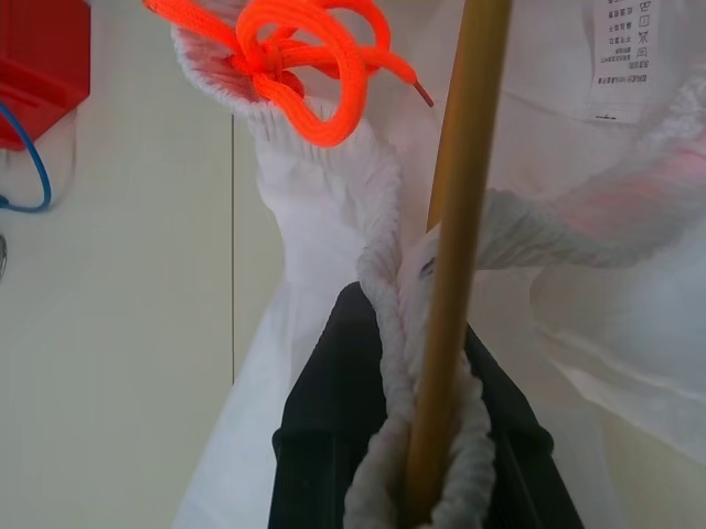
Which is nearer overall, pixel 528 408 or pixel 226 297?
pixel 528 408

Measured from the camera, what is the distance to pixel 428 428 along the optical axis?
0.211 feet

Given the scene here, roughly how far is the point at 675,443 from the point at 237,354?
19.0cm

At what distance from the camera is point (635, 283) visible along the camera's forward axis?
0.417 ft

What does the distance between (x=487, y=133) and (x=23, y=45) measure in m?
0.443

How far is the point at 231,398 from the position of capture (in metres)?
0.228

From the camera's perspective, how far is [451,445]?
0.064 m

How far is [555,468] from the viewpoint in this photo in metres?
0.062

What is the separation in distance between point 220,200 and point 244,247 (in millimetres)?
41

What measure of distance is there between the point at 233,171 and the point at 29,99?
259mm

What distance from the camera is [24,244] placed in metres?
0.430

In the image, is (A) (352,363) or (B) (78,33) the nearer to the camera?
(A) (352,363)

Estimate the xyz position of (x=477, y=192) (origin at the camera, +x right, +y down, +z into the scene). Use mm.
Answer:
(18, -11, 65)

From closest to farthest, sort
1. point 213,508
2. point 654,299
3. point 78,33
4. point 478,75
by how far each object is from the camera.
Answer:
point 478,75 → point 654,299 → point 213,508 → point 78,33

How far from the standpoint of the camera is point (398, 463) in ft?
0.211

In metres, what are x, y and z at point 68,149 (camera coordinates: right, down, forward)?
(-0.267, -0.111, 0.405)

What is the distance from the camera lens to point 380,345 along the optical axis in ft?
0.221
